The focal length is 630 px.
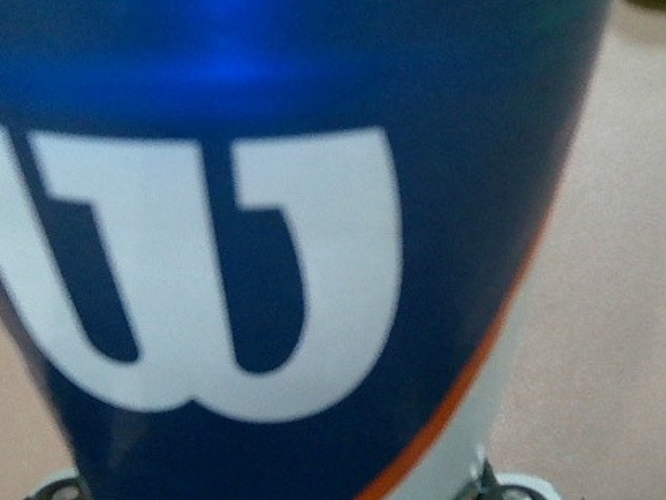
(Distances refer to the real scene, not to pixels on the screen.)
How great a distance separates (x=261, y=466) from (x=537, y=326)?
206mm

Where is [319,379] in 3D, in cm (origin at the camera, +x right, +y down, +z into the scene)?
(-0.2, 1.7, 8.5)

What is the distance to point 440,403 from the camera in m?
0.095

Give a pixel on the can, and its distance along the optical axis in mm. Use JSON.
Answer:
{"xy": [233, 233], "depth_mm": 74}

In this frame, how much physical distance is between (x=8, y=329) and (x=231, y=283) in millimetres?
38

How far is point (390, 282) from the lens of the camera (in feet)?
0.273

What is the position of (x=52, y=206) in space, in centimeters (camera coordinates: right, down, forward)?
(-3.2, -0.5, 7.2)

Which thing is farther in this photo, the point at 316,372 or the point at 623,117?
the point at 623,117

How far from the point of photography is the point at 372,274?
0.082m

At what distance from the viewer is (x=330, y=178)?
75 millimetres

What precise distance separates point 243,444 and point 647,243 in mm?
269

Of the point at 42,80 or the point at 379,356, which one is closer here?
the point at 42,80

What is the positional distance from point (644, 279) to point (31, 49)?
0.915ft

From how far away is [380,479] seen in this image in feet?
0.290

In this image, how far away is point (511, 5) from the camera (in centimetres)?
7.6

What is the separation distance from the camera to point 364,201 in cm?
7.7

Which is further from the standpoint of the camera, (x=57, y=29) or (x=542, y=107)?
(x=542, y=107)

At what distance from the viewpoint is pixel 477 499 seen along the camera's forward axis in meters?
0.117
